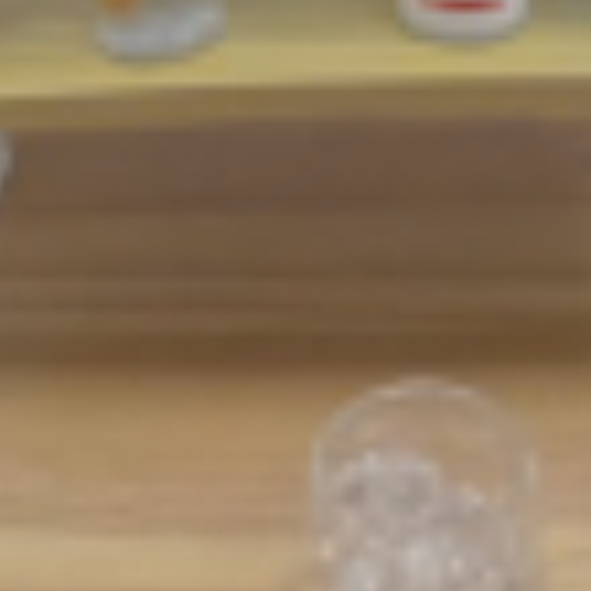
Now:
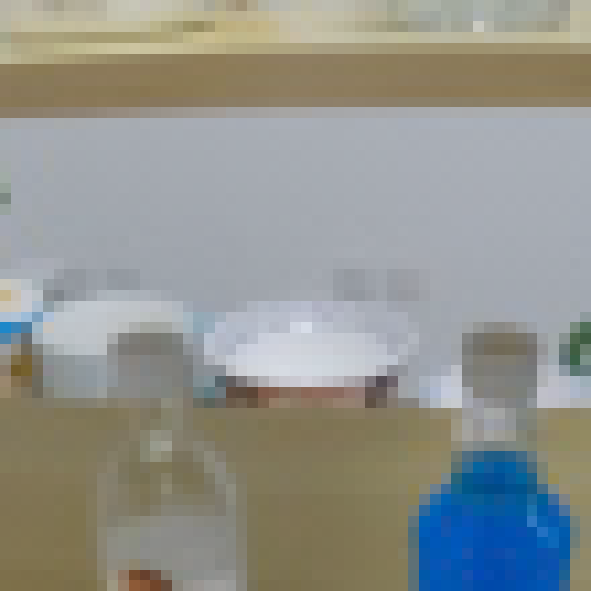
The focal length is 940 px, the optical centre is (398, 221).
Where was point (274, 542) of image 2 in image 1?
out of view
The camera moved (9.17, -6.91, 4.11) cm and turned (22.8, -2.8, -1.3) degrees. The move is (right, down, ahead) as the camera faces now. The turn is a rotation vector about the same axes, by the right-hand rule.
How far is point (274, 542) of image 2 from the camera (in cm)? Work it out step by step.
Same point in image 1: out of view, so can't triangulate
Estimated depth ~ 29.9 cm
